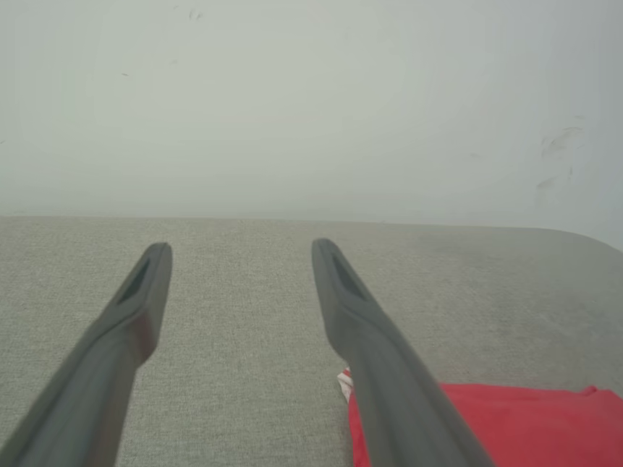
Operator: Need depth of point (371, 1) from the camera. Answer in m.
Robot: 0.560 m
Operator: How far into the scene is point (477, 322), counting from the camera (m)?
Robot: 0.377 m
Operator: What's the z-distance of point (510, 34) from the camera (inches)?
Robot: 25.5 in
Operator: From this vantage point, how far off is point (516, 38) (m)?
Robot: 0.655 m
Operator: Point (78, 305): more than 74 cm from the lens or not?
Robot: no
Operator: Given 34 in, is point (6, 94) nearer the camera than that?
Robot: yes
